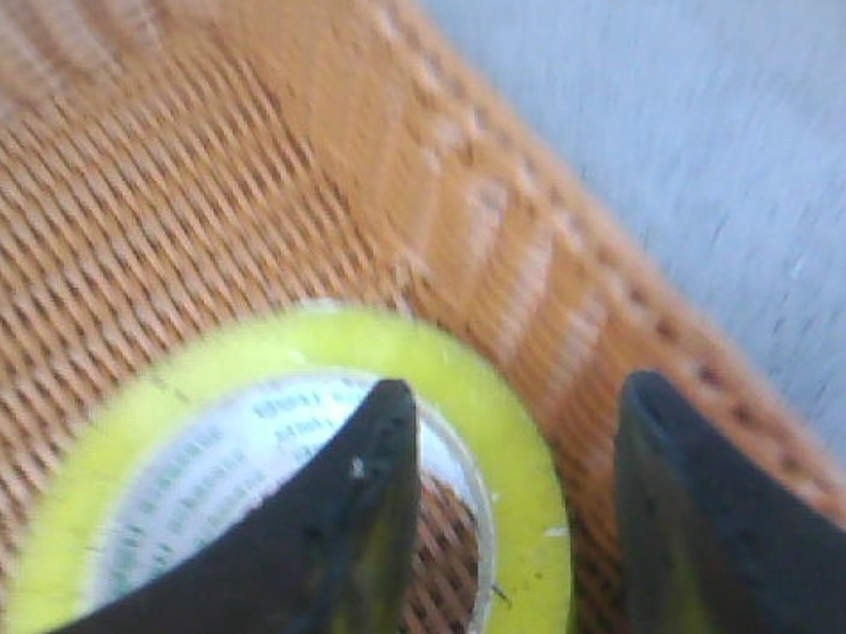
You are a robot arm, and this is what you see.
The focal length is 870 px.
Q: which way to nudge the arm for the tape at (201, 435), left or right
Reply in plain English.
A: To grasp the tape at (201, 435), the jaws have to slide left.
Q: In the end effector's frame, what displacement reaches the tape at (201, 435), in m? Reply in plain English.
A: Using the gripper's own axes, the move from the fingertips to the tape at (201, 435) is 0.066 metres to the left, 0.038 metres down and 0.069 metres forward.
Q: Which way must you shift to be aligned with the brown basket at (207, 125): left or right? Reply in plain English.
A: Relative to my fingers, the brown basket is on my left.
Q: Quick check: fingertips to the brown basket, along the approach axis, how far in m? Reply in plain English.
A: Projected onto the approach axis, the distance from the fingertips to the brown basket comes to 0.195 metres.
